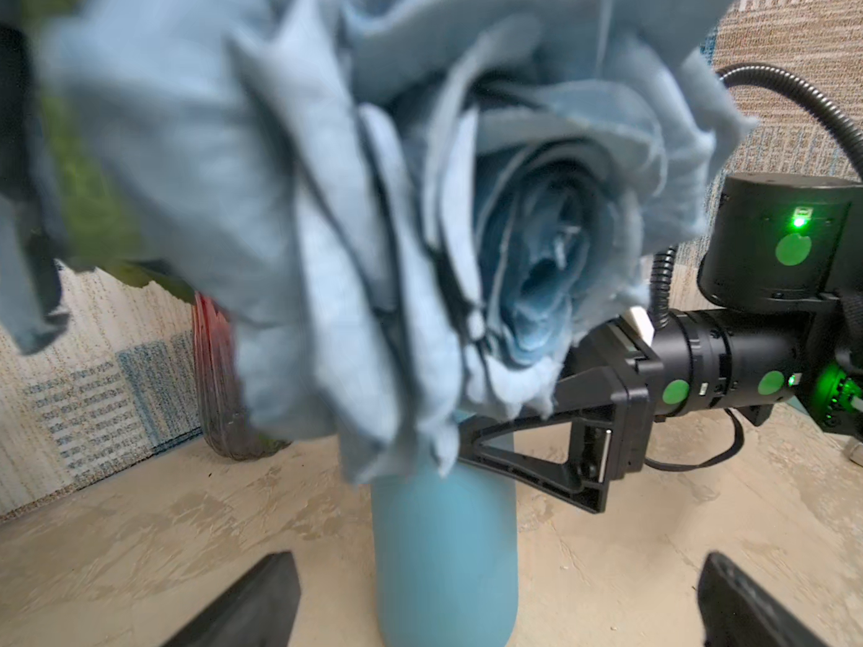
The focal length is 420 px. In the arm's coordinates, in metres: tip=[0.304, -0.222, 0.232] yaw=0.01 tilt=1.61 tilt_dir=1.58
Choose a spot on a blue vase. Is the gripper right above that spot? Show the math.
Blue vase: pixel (444, 524)
Where the gripper would land: (489, 577)
Offset right in the image ~ -0.025 m
Offset up in the image ~ 0.092 m
Image right, in the arm's axes = (cos(yaw), sin(yaw)) = (cos(0.01), sin(0.01)) = (1.000, 0.010)
Image up, in the arm's axes = (-sin(yaw), cos(yaw)) = (-0.010, 1.000)
Move = offset right * image right + offset up * image up = -0.025 * (1.000, 0.010) + 0.092 * (-0.010, 1.000) = (-0.026, 0.092) m
Target = tip + move = (0.304, -0.222) + (-0.026, 0.092) = (0.278, -0.130) m
Length of the move = sqrt((-0.026)**2 + 0.092**2) = 0.096 m
Lined up (within 0.02 m)? 0.096 >= 0.02, so no
